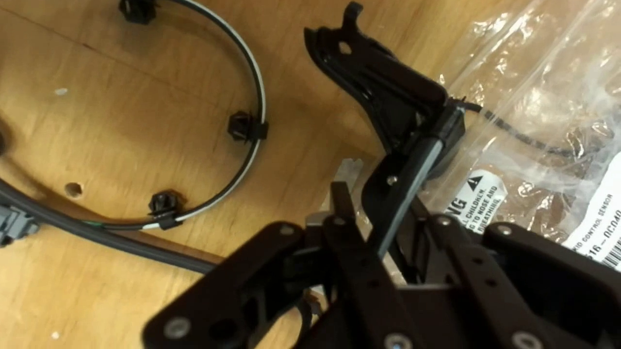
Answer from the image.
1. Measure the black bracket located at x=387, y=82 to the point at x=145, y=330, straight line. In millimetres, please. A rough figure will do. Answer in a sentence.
I'd say 135 millimeters.
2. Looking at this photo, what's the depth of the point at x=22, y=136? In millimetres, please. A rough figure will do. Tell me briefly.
206 millimeters from the camera.
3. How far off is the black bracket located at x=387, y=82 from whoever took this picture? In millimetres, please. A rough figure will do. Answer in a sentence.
It's 163 millimeters away.
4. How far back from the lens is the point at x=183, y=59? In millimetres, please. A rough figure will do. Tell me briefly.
201 millimeters or so.
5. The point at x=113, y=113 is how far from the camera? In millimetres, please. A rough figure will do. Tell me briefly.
Depth: 206 millimeters.
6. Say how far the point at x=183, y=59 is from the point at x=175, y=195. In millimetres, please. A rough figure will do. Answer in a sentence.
That's roughly 81 millimeters.
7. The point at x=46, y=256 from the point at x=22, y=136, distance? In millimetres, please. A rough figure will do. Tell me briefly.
76 millimeters or so.
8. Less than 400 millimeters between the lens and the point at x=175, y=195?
yep
